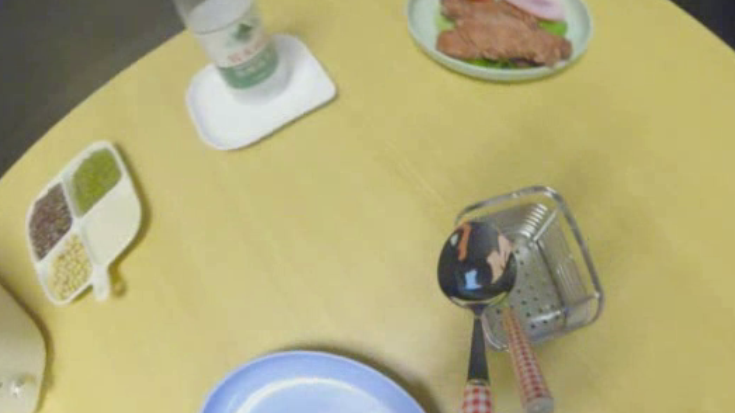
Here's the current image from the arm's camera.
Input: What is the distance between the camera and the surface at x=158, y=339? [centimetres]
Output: Approximately 37.4 cm.
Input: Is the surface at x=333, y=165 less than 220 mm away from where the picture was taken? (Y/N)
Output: N
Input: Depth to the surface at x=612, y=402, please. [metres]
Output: About 0.290 m from the camera.
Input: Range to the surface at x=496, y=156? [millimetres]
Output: Depth: 400 mm.
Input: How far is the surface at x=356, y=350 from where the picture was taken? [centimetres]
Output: That's 34.7 cm.
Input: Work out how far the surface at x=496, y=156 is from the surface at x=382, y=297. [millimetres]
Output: 174 mm or so.
